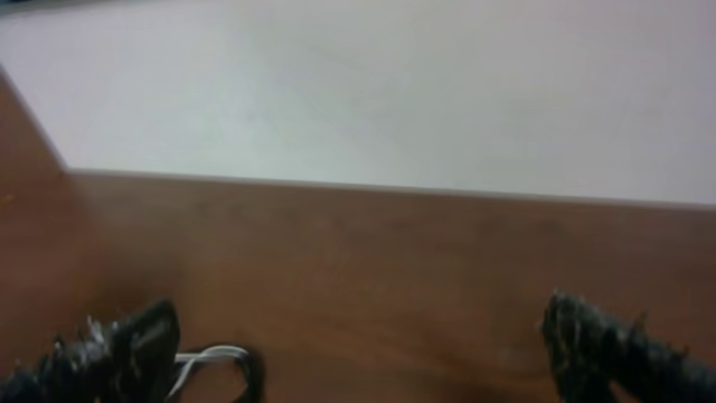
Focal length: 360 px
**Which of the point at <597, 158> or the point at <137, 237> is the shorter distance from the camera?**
point at <597, 158>

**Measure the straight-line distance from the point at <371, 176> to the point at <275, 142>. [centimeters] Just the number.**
20.2

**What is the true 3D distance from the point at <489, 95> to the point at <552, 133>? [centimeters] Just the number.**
11.3

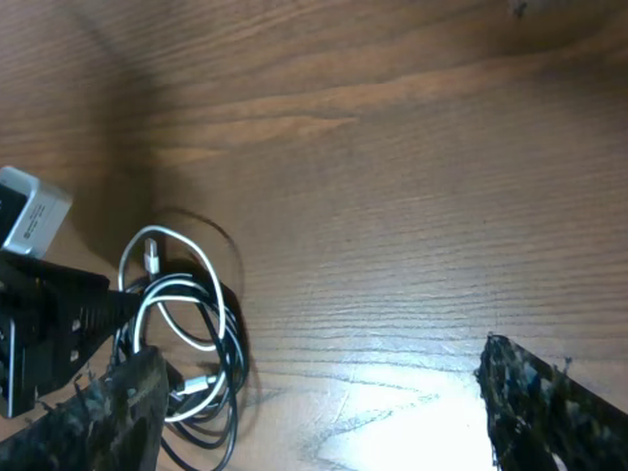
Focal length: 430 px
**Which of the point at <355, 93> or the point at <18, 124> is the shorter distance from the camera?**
point at <355, 93>

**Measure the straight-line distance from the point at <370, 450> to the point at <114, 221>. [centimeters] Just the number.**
27.1

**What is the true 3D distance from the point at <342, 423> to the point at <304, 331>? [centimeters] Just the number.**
6.8

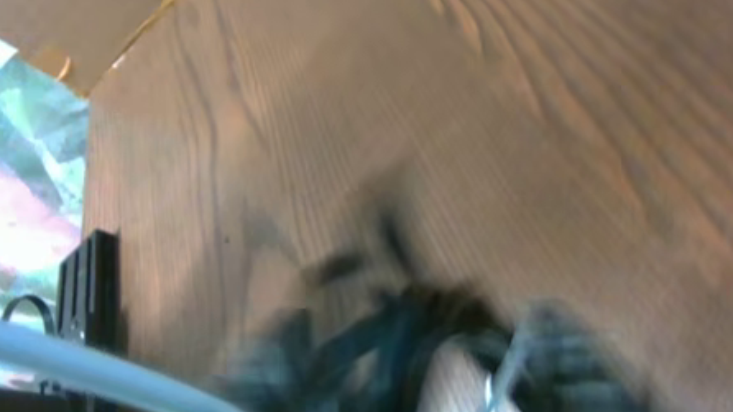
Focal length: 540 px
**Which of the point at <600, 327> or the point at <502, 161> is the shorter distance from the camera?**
point at <600, 327>

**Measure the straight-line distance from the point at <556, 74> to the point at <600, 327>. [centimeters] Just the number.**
15.0

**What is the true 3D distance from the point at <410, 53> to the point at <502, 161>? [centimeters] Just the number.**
13.6

